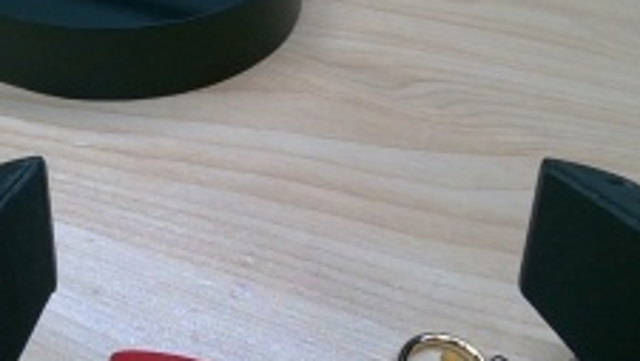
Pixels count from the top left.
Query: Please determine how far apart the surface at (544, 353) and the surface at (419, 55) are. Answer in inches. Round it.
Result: 5 inches
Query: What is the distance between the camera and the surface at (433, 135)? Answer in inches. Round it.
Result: 9 inches
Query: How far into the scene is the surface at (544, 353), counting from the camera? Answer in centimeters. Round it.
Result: 16 centimeters
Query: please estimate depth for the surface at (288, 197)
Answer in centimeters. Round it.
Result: 19 centimeters
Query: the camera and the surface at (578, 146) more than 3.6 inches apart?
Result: yes
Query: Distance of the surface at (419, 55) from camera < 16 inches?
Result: yes
